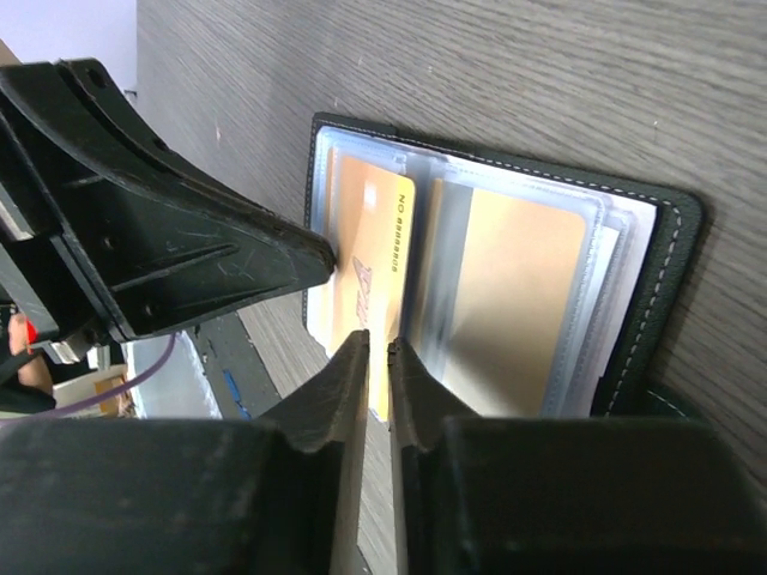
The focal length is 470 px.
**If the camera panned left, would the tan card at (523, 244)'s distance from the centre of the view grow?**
Yes.

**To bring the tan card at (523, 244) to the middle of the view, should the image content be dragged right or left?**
Left.

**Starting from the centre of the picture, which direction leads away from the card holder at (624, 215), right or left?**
Left.

